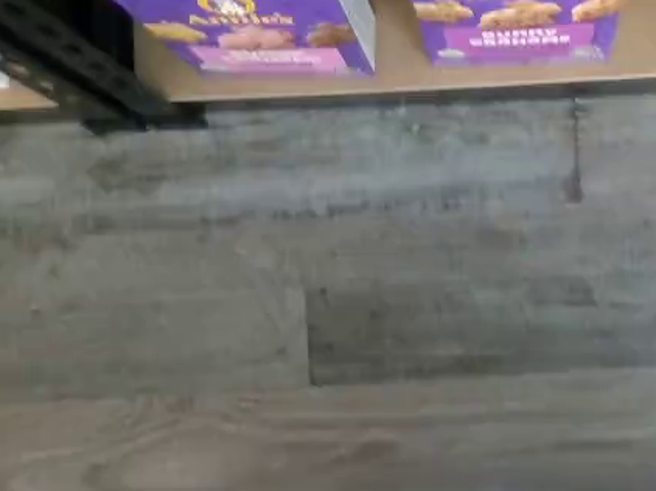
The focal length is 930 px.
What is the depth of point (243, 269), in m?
0.809
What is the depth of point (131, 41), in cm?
74.6
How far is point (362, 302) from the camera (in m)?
0.799
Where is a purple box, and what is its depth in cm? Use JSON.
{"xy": [243, 5], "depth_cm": 57.3}
